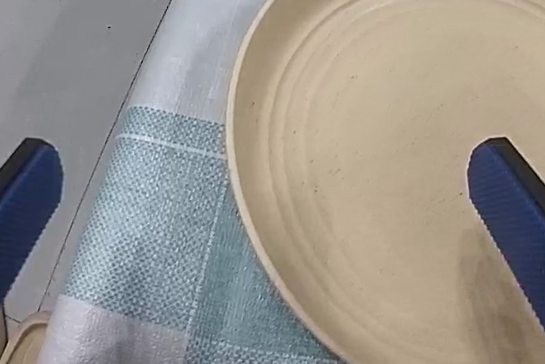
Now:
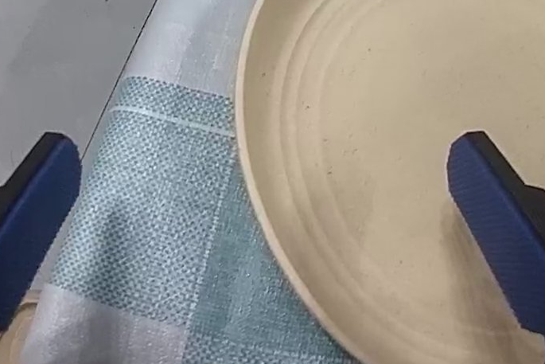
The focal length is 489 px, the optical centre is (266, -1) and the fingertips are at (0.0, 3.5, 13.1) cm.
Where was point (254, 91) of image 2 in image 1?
[244, 118]
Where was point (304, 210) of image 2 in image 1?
[291, 225]
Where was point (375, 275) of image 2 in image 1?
[359, 283]
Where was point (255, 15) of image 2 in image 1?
[245, 49]
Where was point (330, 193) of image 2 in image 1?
[316, 209]
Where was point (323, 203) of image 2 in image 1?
[310, 219]
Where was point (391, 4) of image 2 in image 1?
[374, 33]
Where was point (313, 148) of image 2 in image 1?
[299, 169]
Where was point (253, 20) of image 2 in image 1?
[242, 53]
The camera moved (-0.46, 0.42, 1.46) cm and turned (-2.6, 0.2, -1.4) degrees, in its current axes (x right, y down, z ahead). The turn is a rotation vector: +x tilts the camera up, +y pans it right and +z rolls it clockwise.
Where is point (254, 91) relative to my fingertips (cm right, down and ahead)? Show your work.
In image 1: (244, 118)
Lens distortion: small
Without the rotation = (244, 118) rotated by (2.6, -0.2, 1.4) degrees = (240, 94)
Parallax in x = 240 - 254 = -14 px
Pixels from centre = 240 - 266 = -26 px
Depth = (focal length * move right - pixels from centre * move ahead) / parallax = (489 * (-0.46) - (-26) * 1.46) / (-14) = (-224.94 - (-37.96)) / (-14) = -186.98 / (-14) = 13.4 cm
Right of the camera = (x - centre x) * depth / focal length = (254 - 266) * 13.4 / 489 = -0.3 cm
Down from the camera = (y - centre y) * depth / focal length = (91 - (-1)) * 13.4 / 489 = 2.5 cm
Offset = (right, down, depth) - fingertips = (-0.3, 2.5, 13.4) - (0.0, 3.5, 13.1) = (-0.3, -1.0, 0.3) cm
Between the fingers? maybe
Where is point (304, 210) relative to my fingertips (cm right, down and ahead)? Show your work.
In image 1: (291, 225)
Lens distortion: significant, but it mostly cancels in the depth
Without the rotation = (291, 225) rotated by (2.6, -0.2, 1.4) degrees = (284, 199)
Parallax in x = 284 - 304 = -20 px
Pixels from centre = 284 - 266 = 18 px
Depth = (focal length * move right - pixels from centre * move ahead) / parallax = (489 * (-0.46) - 18 * 1.46) / (-20) = (-224.94 - 26.28) / (-20) = -251.22 / (-20) = 12.6 cm
Right of the camera: about 1.0 cm
Down from the camera: about 5.8 cm
Offset = (right, down, depth) - fingertips = (1.0, 5.8, 12.6) - (0.0, 3.5, 13.1) = (1.0, 2.3, -0.5) cm
Between the fingers? no
